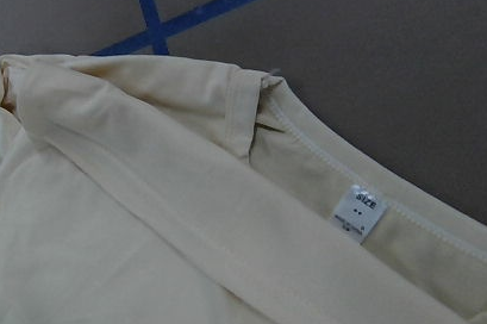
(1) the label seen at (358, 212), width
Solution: The label seen at (358, 212) is roughly 2.1 centimeters across.
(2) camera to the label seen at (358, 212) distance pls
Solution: The distance between the lens and the label seen at (358, 212) is 28.5 centimeters.
